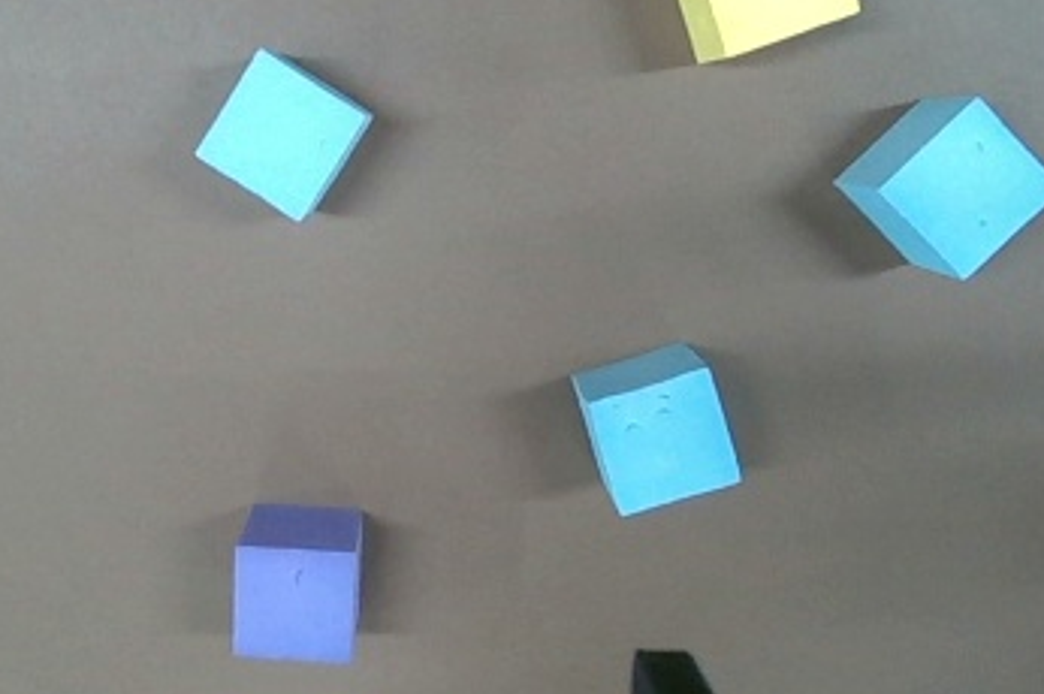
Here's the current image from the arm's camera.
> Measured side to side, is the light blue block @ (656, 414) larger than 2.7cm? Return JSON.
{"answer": true}
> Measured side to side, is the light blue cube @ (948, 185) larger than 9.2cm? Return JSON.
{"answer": false}
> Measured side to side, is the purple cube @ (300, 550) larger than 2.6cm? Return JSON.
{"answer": true}
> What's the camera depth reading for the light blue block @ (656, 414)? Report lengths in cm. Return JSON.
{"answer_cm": 55.7}
